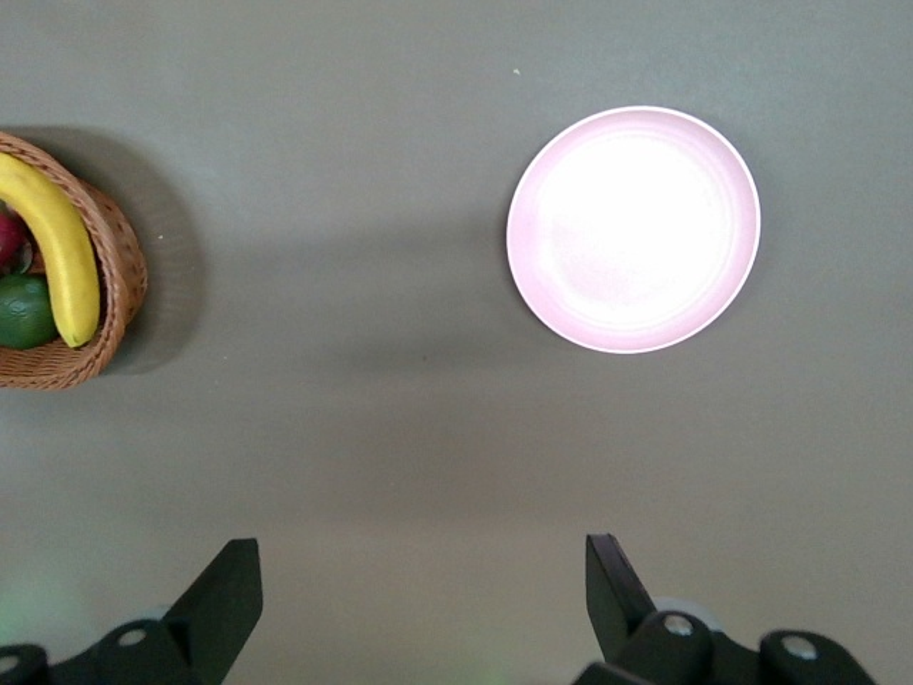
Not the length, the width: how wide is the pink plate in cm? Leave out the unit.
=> 19.8
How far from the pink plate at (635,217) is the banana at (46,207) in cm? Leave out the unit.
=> 51.8
